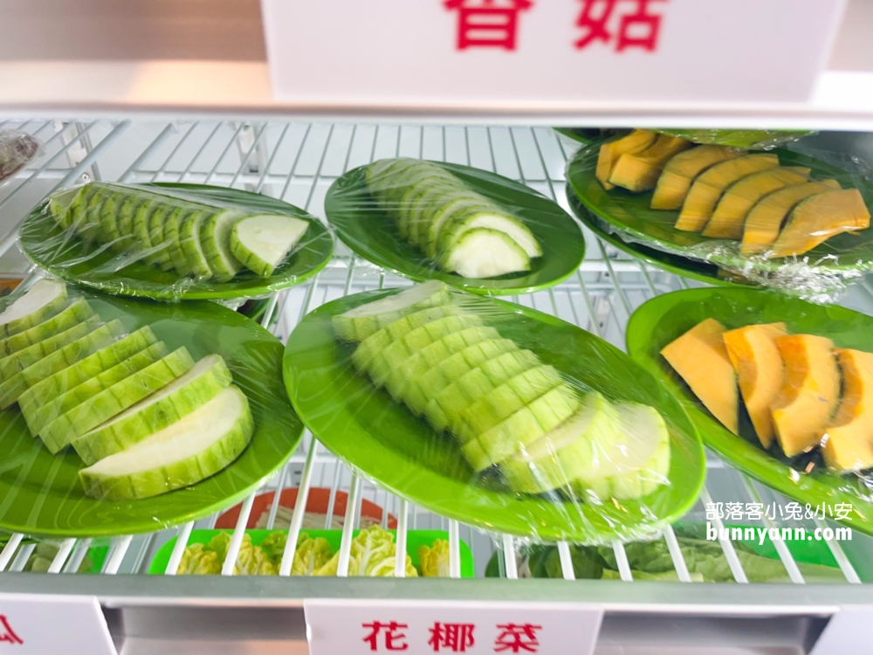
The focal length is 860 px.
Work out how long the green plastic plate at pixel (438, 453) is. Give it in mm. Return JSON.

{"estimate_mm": 222}

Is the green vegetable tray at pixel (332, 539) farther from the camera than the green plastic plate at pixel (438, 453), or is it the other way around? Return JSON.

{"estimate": "green vegetable tray"}

